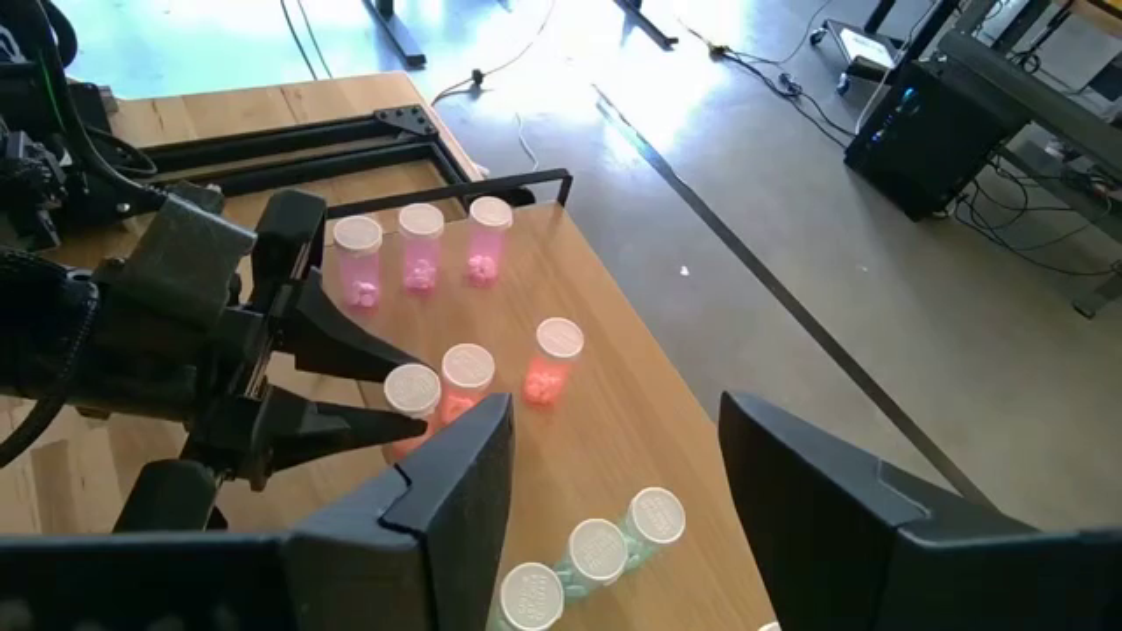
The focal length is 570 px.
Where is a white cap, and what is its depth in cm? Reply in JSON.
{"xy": [411, 386], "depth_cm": 27.2}
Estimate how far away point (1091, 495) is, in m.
1.790
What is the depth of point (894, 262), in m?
2.231
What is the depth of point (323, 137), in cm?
63.9
